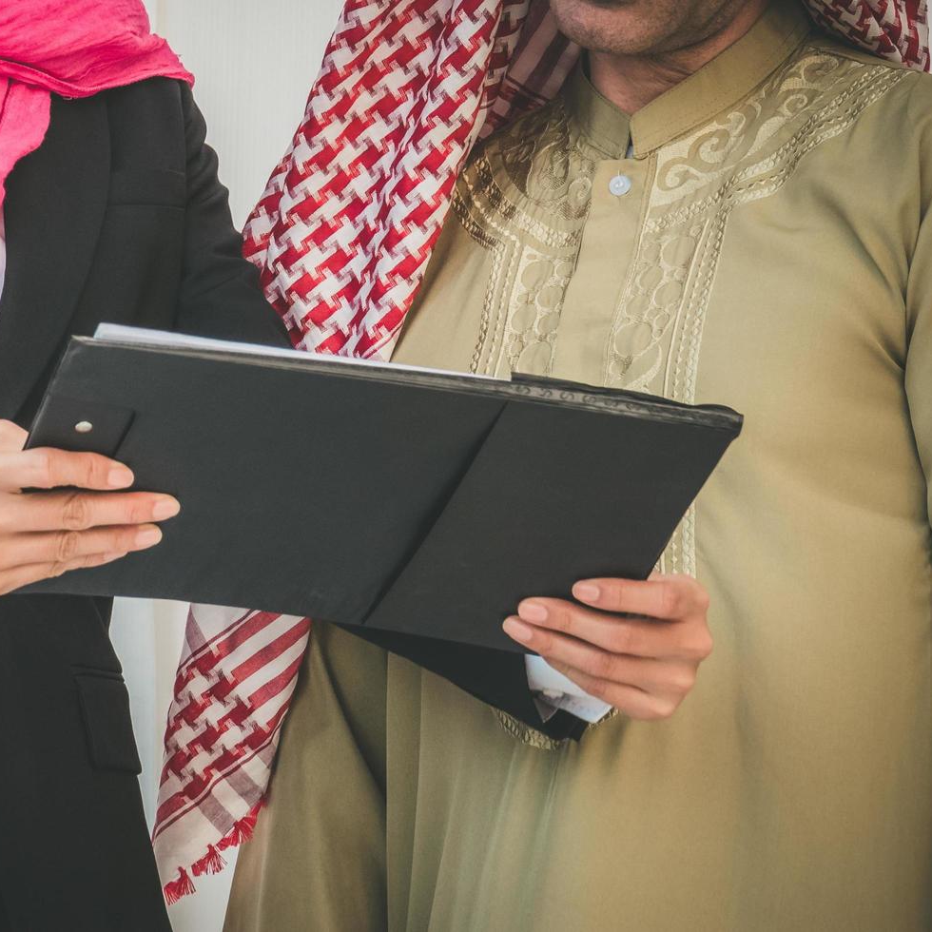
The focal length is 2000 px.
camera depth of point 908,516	1.084 meters
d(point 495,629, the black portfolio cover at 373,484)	0.124 meters
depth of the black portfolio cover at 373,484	0.975 meters
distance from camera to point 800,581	1.084 meters
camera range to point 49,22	1.194 meters
